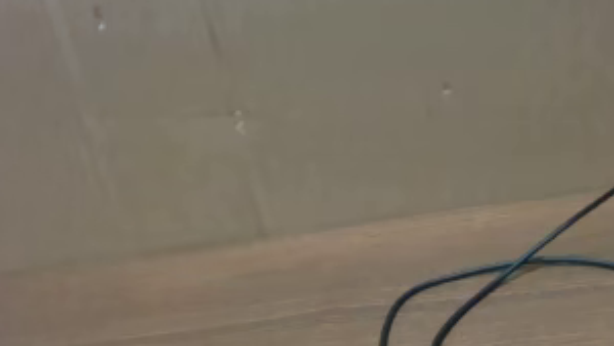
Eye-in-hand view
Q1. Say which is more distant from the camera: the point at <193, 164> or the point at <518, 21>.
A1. point at <193, 164>

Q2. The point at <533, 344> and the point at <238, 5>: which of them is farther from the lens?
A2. point at <238, 5>

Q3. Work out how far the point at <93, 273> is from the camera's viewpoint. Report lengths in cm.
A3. 66.8

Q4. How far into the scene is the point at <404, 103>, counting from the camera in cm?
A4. 59.4

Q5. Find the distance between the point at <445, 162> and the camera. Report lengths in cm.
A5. 60.5

